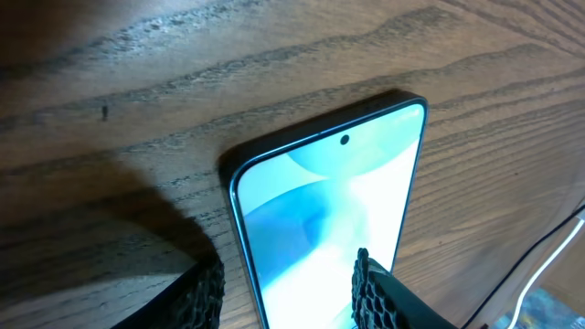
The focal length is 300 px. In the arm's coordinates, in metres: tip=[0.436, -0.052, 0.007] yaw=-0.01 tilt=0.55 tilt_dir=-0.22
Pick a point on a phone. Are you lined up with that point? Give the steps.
Phone: pixel (317, 178)
Going straight down, the gripper lands at: (277, 252)
Offset right in the picture ≈ 0.015 m
Offset up in the picture ≈ 0.026 m
Picture right, in the arm's axes = (cos(yaw), sin(yaw)) = (cos(-0.01), sin(-0.01)) = (1.000, -0.010)
Picture up, in the arm's axes = (-sin(yaw), cos(yaw)) = (0.010, 1.000)
Move = offset right · picture right + offset up · picture up = 0.015 · (1.000, -0.010) + 0.026 · (0.010, 1.000) = (0.015, 0.026) m
Goal = tip + move = (0.436, -0.052) + (0.015, 0.026) = (0.451, -0.026) m
Distance to move = √(0.015² + 0.026²) = 0.030 m
Lined up (within 0.02 m)? 0.030 ≥ 0.02, so no
